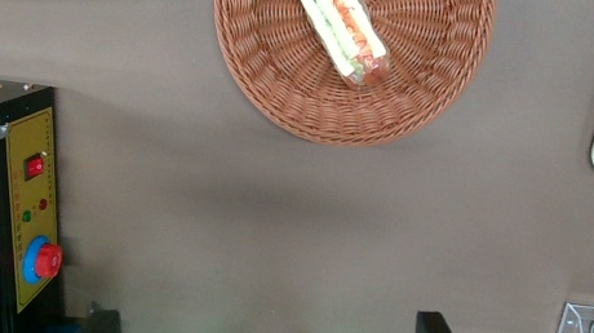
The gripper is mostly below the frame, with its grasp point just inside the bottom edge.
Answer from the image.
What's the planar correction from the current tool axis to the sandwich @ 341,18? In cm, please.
4.5 cm right, 13.3 cm up.

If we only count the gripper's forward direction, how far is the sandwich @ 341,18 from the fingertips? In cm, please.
35.3 cm.

